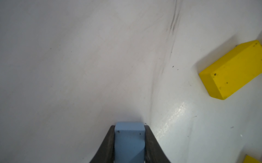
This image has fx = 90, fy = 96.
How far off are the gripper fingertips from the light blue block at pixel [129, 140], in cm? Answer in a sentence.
From the end effector fingertips to the light blue block at pixel [129, 140] it is 1.3 cm.

